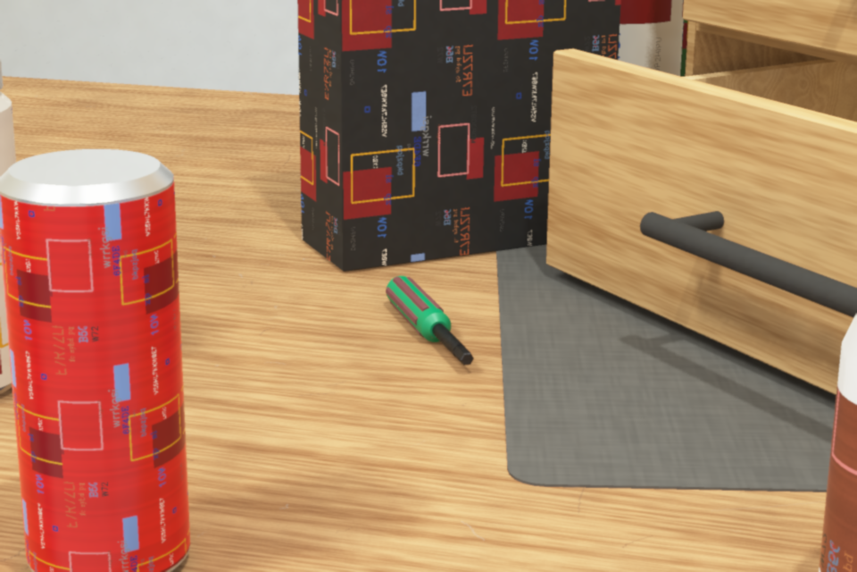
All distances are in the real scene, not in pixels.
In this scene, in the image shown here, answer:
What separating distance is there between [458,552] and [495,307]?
0.248m

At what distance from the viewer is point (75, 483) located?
47.9cm

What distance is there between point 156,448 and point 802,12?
396 mm

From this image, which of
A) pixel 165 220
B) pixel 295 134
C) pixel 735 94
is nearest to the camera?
pixel 165 220

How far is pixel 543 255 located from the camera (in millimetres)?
834

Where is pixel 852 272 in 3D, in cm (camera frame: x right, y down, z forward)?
(16.7, -0.5, 61.7)

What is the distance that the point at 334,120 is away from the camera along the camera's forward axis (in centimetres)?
78.6

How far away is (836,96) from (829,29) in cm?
15.1

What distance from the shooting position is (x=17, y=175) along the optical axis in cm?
46.4

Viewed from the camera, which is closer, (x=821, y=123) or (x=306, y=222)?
(x=821, y=123)

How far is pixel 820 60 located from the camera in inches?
33.67

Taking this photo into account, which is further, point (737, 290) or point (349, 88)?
point (349, 88)

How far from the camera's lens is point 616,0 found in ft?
2.704

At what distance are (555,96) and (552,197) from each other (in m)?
0.051

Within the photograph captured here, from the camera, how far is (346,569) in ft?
1.683

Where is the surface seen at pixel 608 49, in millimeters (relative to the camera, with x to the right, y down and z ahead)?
(96, -126, 831)

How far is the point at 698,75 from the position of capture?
2.661 ft
